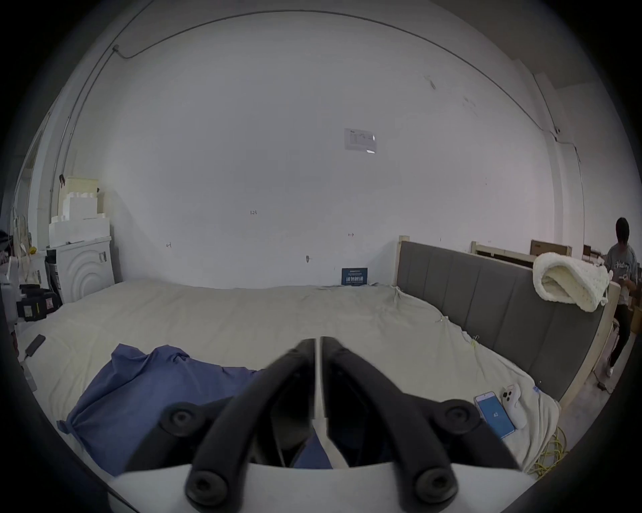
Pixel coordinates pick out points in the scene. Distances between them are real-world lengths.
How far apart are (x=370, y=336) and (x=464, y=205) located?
141.5 centimetres

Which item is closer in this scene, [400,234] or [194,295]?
[194,295]

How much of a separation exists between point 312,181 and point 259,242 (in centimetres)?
49.6

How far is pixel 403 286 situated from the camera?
105.8cm

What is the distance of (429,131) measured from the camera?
112.6cm

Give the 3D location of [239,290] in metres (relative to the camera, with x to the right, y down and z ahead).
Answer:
(-0.493, 0.200, 1.073)

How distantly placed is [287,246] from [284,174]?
0.446 meters

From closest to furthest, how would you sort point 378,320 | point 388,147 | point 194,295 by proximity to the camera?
point 378,320 → point 194,295 → point 388,147

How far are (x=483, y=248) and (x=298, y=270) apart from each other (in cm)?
156.0

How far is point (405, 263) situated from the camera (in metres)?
1.069

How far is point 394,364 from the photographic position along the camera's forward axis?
46.7 centimetres

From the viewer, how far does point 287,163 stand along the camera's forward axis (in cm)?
106.8

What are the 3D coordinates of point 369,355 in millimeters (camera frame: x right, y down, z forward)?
(148, 301, 517)

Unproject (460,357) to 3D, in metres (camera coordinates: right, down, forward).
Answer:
(0.431, 0.311, 0.429)

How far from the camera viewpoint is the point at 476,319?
1.636ft

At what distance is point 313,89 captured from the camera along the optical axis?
3.214ft

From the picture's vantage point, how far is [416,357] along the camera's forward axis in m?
0.478

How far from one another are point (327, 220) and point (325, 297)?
47.3cm

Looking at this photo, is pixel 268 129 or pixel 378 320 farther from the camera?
pixel 268 129

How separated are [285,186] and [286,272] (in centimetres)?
53.3

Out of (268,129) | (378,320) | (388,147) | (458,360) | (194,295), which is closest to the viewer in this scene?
(458,360)

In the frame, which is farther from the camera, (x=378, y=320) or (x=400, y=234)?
(x=400, y=234)

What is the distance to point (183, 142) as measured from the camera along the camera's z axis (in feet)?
3.048
